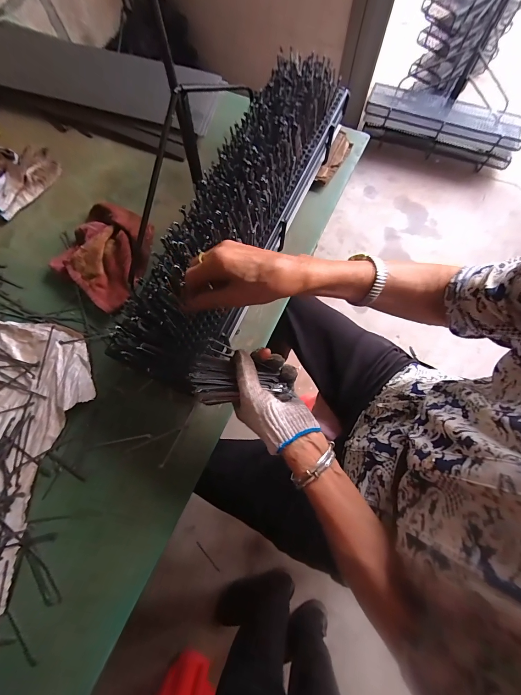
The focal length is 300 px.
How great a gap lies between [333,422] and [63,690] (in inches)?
21.09

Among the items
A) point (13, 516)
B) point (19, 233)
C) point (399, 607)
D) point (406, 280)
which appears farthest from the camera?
point (19, 233)

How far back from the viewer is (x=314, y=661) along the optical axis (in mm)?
681

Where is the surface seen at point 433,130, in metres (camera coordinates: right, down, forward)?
(0.702, -0.880, 1.279)

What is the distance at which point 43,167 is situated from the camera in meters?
0.630

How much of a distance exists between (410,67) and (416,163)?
1.445ft

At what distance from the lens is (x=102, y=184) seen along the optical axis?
2.055ft

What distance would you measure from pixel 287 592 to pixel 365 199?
1.494m

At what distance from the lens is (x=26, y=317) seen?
53.2 cm

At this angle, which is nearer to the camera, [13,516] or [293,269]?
[293,269]

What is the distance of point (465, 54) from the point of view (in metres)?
1.302

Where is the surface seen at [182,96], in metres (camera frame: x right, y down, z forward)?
(-0.093, -0.298, 0.368)

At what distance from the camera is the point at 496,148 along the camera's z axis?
1281 millimetres

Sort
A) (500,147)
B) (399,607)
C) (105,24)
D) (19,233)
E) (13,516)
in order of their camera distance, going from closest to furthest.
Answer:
1. (399,607)
2. (13,516)
3. (19,233)
4. (105,24)
5. (500,147)

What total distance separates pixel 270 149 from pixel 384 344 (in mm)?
384

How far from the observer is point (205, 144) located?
642mm

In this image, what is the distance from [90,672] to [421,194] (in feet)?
5.631

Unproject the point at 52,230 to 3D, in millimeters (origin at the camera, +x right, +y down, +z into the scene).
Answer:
(-420, -234, 606)

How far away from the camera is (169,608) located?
0.790 metres

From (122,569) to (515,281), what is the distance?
1.900ft

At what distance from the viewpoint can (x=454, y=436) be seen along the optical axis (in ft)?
0.861

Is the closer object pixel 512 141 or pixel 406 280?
pixel 406 280
